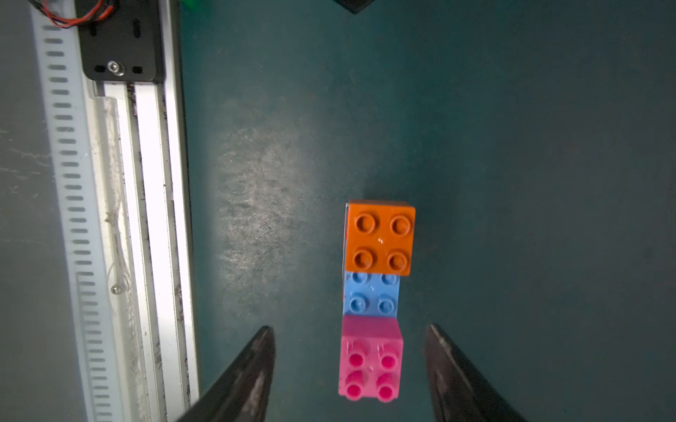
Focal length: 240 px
**What's the distance from my viewpoint to the blue brick @ 371,295 in millimeters? Number only.**
135

**Distance from the orange brick @ 380,237 to the pink brick @ 369,362 in millimeters? Number only.**
62

**How far should the jaws open to grab the orange brick @ 380,237 in millimeters? Number only.**
32

